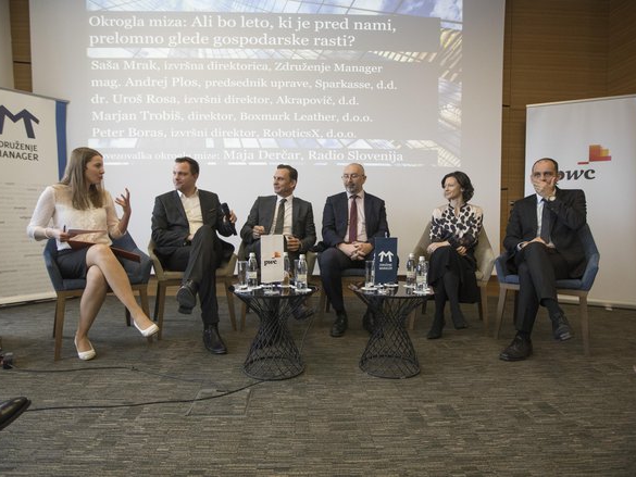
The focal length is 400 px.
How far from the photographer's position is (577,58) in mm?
4372

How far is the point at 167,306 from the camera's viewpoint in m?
3.97

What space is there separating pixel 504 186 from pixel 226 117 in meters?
3.08

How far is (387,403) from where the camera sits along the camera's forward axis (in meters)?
1.90

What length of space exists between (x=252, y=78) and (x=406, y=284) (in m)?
2.75

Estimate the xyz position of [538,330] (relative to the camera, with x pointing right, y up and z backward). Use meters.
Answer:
(1.74, -0.73, -3.14)

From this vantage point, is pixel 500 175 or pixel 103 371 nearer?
pixel 103 371

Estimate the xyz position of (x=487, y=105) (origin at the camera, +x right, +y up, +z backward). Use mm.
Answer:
(1768, 1380, -4160)

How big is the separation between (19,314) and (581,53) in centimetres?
626

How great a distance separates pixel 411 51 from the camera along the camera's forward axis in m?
4.12

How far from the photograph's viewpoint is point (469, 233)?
10.4 ft

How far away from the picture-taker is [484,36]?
4141 mm

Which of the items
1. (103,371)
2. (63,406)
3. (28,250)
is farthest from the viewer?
(28,250)

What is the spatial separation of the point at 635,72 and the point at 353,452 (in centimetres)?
481

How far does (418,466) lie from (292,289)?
1.20m

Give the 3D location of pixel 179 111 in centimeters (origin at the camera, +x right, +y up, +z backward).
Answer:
(-140, 129, -413)

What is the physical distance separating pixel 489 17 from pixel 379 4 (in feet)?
3.78

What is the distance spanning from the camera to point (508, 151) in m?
4.41

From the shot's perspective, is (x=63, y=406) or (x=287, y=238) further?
(x=287, y=238)

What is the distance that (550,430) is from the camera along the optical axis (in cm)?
165

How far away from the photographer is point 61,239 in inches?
100.0

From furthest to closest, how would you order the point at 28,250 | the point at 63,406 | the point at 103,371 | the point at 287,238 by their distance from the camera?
the point at 28,250
the point at 287,238
the point at 103,371
the point at 63,406

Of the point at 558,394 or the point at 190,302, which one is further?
the point at 190,302
